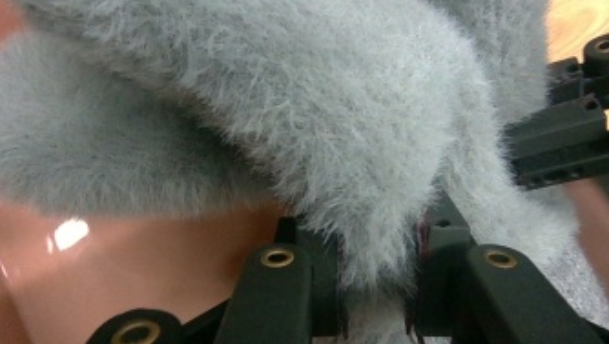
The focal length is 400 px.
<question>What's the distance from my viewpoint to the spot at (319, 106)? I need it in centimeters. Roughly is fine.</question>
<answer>7 centimeters.</answer>
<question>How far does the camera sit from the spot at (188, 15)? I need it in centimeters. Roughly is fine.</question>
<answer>7 centimeters.</answer>
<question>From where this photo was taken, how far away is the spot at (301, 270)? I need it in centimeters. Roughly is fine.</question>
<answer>7 centimeters.</answer>
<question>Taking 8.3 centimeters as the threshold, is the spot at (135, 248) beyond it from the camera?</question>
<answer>Yes.</answer>
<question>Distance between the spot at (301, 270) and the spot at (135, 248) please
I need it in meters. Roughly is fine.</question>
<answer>0.12 meters.</answer>
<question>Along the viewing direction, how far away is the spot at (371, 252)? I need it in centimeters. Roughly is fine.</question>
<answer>8 centimeters.</answer>
